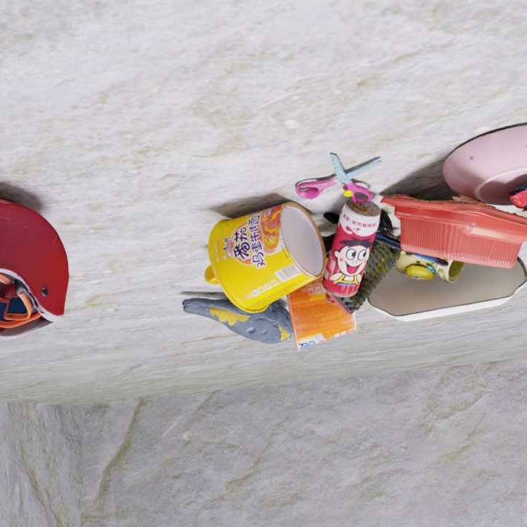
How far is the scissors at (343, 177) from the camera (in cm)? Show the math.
Edges: (295, 188), (375, 194)
True size across the view ≈ 9.8 cm
Size in the image = √((375 − 295)² + (194 − 188)²) = 80 px
Focal length ≈ 670 px
Depth = focal length × true size ÷ size in the image = 670 × 9.8 ÷ 80 = 82.1 cm
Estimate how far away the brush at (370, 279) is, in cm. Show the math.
Edges: (392, 247), (339, 305)
True size across the view ≈ 12.1 cm
Size in the image = √((392 − 339)² + (305 − 247)²) = 79 px
Depth = focal length × true size ÷ size in the image = 670 × 12.1 ÷ 79 = 102.6 cm
